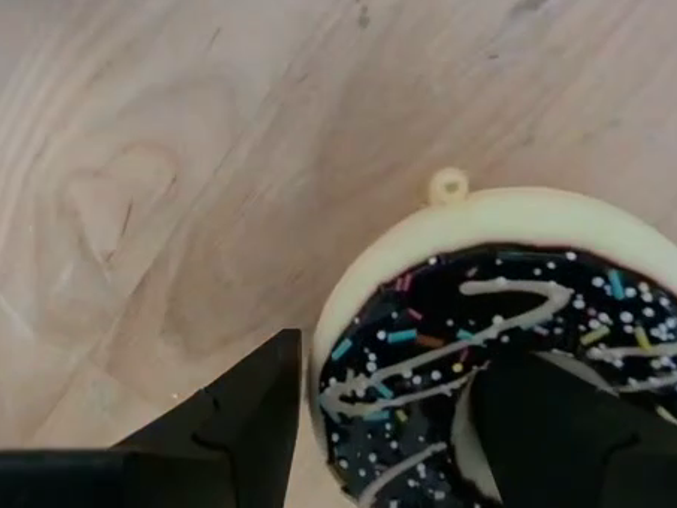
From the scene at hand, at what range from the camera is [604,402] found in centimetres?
7.0

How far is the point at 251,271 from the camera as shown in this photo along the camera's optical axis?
0.114m

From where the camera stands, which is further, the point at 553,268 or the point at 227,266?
the point at 227,266

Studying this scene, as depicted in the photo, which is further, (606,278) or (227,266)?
(227,266)

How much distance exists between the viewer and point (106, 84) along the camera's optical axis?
10.4 centimetres

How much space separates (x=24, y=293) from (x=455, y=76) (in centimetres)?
11.4

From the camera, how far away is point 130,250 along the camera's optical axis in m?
0.114

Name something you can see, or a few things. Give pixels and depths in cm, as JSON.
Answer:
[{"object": "chocolate donut", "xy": [535, 326], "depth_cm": 8.2}]

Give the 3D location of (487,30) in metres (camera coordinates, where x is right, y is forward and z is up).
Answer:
(0.030, 0.096, 0.044)

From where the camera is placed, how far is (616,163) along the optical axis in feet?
0.333

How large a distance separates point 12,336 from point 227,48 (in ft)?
0.300

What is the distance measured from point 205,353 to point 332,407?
44 millimetres

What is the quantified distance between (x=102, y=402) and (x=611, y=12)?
0.485ft

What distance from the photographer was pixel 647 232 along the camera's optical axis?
3.34 inches

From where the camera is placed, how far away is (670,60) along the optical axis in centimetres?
9.5

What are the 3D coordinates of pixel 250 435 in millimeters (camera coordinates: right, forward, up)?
(-12, 64, -24)

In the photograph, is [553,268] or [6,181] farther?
[6,181]

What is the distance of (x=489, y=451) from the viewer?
0.302ft
